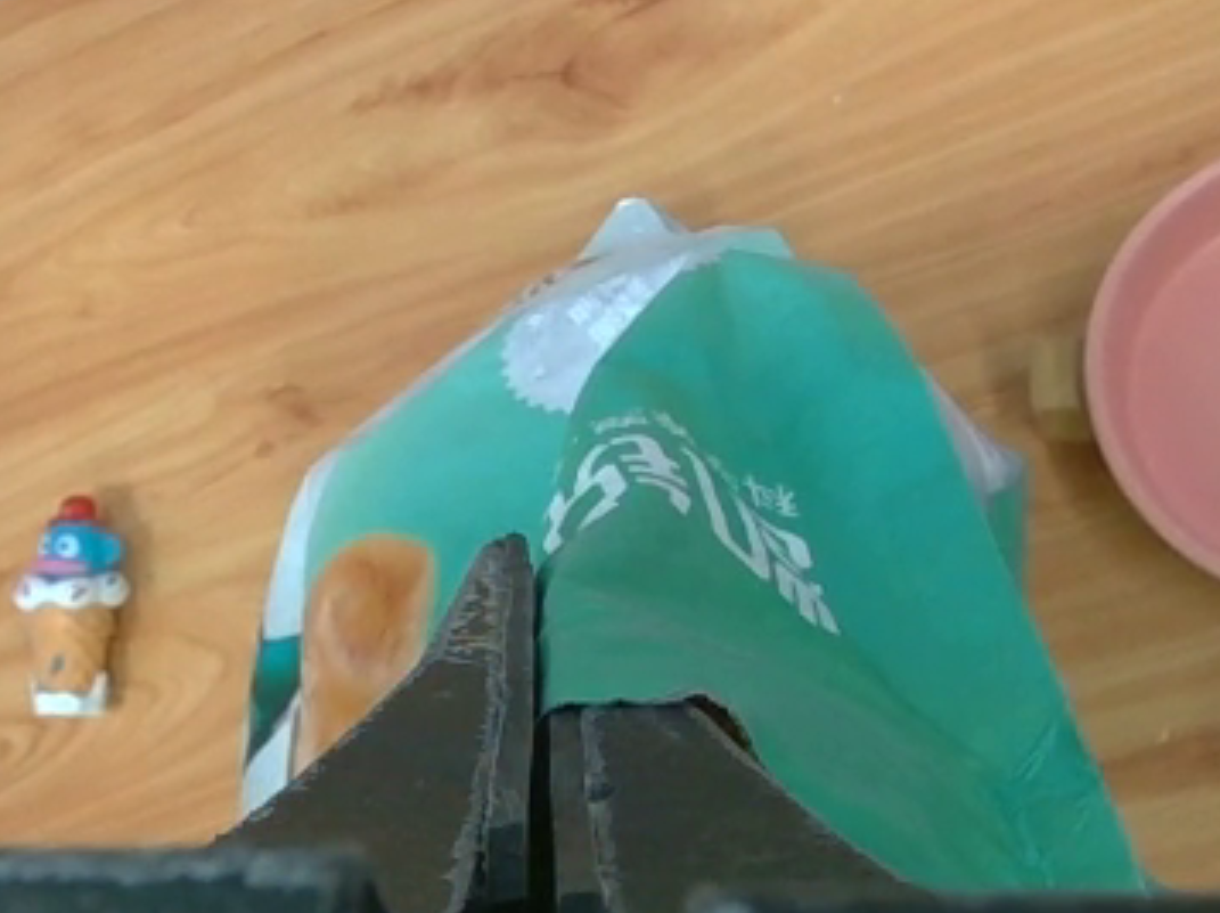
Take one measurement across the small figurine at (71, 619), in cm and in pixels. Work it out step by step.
True size ≈ 8.0 cm
Opposite edges: (71, 497), (71, 716)
Apparent size = 716 - 497 = 219 px
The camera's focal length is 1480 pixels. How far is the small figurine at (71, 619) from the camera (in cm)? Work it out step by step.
Distance = focal length · true size / apparent size = 1480 · 8.0 / 219 = 54.1 cm
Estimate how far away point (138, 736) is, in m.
0.543
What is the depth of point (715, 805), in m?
0.085
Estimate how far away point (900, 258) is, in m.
0.478
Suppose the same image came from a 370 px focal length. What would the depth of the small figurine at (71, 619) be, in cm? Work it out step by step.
Distance = focal length · true size / apparent size = 370 · 8.0 / 219 = 13.5 cm
